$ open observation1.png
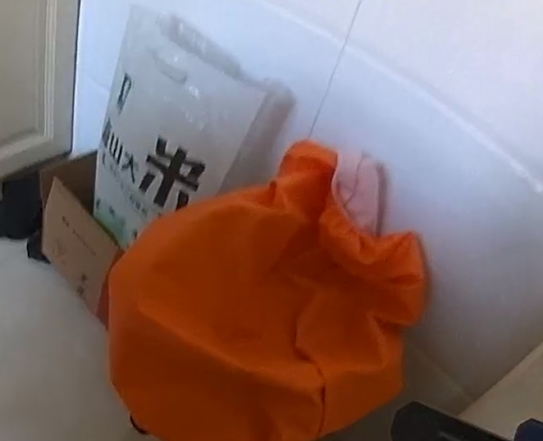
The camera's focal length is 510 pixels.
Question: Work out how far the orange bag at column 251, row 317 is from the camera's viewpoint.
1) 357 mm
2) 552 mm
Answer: 2

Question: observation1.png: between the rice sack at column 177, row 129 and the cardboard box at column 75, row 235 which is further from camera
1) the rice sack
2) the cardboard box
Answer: 2

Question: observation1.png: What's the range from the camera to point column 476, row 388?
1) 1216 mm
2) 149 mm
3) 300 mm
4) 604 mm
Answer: 4

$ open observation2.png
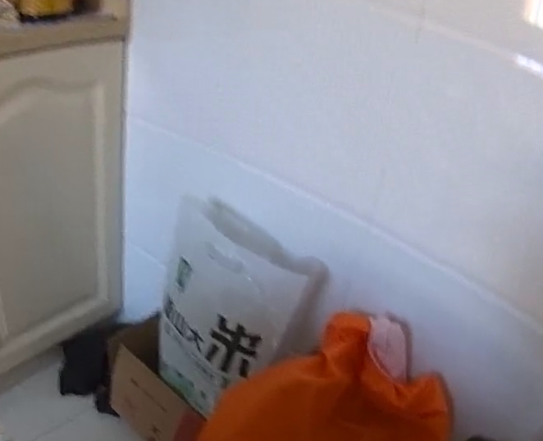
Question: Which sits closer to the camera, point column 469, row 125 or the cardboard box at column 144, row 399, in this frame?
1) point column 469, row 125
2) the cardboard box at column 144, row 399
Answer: 1

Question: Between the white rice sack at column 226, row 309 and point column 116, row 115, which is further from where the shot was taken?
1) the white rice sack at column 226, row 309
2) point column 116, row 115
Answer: 2

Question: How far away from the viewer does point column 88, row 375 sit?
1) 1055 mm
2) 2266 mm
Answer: 1

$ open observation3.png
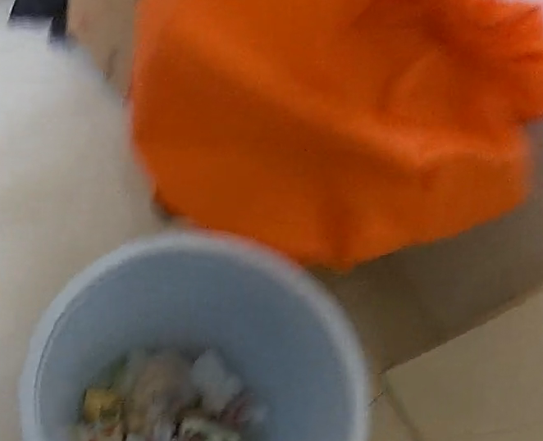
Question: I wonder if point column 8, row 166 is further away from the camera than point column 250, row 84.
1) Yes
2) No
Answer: 1

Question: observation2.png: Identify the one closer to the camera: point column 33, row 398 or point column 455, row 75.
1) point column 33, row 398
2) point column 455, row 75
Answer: 2

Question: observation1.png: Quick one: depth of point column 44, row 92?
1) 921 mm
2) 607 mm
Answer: 1

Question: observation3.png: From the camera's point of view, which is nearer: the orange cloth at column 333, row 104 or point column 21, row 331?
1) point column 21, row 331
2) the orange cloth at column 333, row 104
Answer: 2

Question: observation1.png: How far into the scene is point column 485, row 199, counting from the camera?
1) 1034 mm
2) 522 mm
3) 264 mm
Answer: 2

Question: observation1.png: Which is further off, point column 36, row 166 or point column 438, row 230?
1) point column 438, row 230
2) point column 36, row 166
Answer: 2

